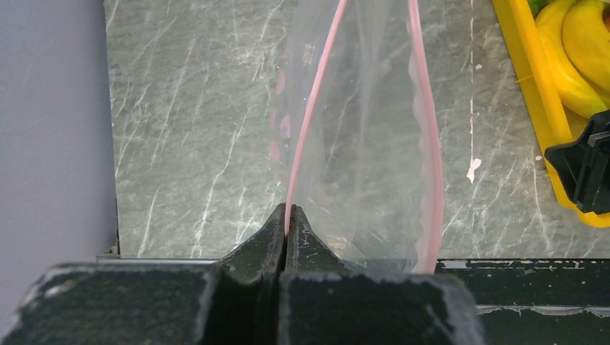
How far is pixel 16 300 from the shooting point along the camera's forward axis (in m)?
0.346

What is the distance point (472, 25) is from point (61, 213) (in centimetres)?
58.7

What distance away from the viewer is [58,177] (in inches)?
15.44

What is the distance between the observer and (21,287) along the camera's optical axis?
1.148ft

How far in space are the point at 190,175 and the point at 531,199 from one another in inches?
18.30

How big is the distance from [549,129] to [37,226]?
0.617 meters

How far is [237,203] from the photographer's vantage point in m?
0.440

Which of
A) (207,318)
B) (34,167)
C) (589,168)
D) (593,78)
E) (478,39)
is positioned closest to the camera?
(207,318)

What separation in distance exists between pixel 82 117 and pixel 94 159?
6.1 centimetres

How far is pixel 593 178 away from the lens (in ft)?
0.886

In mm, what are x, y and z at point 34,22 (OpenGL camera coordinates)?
(-318, 179, -363)

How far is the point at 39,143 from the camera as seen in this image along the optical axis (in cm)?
36.9

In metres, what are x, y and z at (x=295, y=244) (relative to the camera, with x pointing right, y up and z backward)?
(-0.003, -0.021, -0.095)

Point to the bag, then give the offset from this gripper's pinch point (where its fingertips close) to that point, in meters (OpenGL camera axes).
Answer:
(360, 144), offset (0.083, 0.059, -0.277)

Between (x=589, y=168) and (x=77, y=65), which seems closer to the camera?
(x=589, y=168)

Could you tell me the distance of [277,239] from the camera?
9.9cm

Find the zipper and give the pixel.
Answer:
[432, 129]

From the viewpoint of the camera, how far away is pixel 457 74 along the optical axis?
403 millimetres

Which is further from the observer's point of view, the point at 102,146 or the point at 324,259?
the point at 102,146
